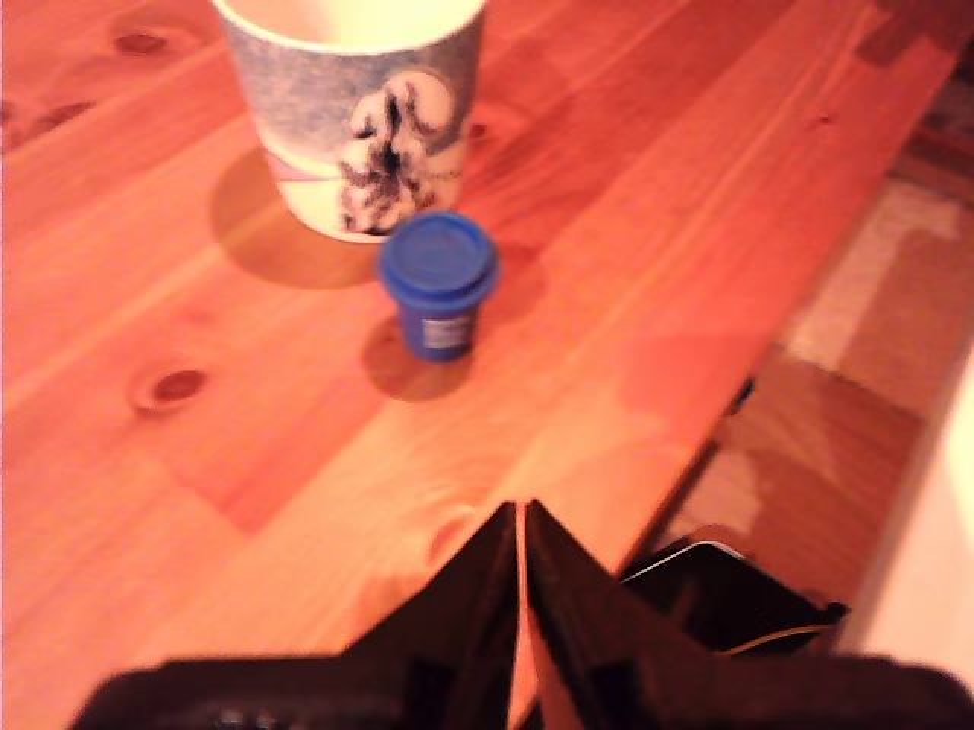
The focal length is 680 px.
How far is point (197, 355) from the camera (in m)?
0.225
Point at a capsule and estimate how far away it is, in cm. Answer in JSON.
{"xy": [439, 301], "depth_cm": 19.7}
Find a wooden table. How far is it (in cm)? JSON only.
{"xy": [184, 504], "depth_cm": 19.7}
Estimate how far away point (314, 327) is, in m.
0.234
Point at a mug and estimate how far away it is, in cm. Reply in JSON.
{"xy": [358, 114], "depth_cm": 20.4}
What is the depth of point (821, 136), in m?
0.311
